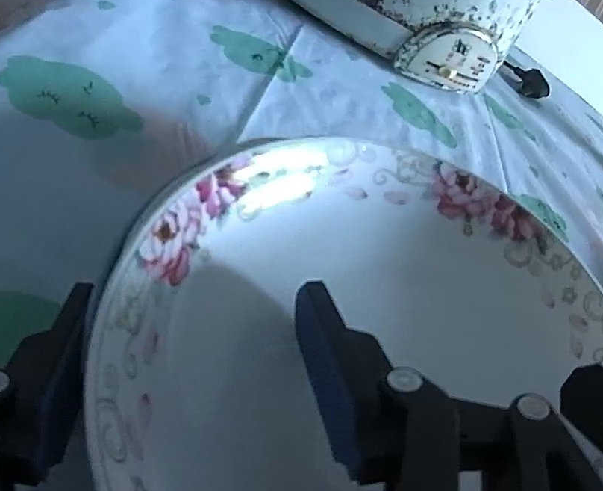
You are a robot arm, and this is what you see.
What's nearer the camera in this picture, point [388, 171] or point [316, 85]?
point [388, 171]
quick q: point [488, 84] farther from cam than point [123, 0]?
yes
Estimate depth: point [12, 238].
13 centimeters
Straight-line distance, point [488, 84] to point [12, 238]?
45 centimeters
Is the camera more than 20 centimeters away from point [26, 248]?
no
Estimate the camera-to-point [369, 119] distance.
27 centimeters
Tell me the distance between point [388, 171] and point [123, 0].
20 centimeters
